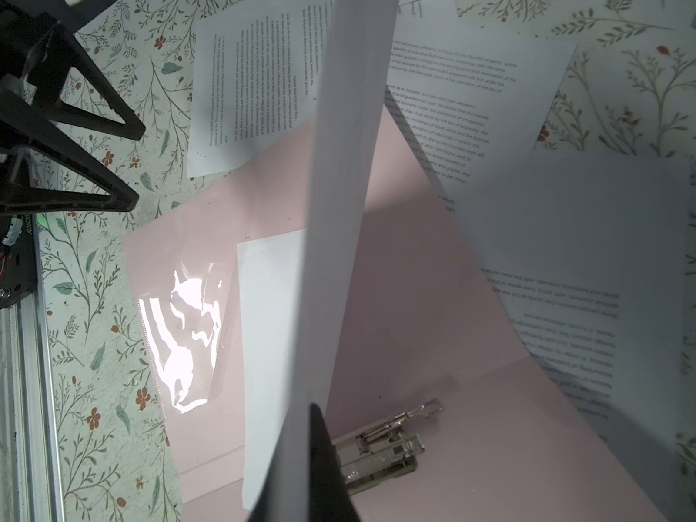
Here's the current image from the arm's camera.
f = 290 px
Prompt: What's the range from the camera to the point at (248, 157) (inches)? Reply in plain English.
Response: Along the camera's viewing axis, the point at (248, 157) is 11.9 in out.

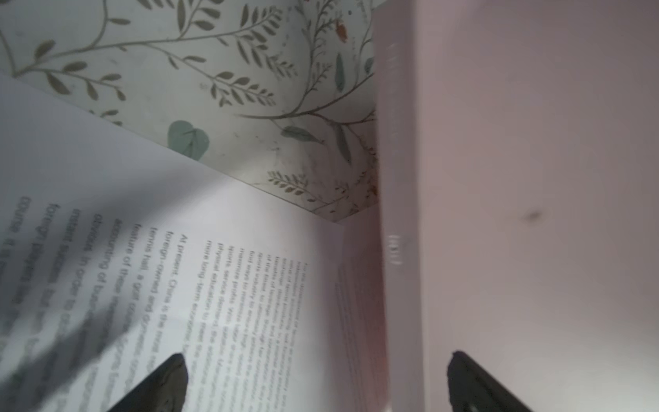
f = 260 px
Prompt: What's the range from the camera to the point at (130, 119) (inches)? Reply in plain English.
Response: Along the camera's viewing axis, the point at (130, 119) is 4.1 in out.

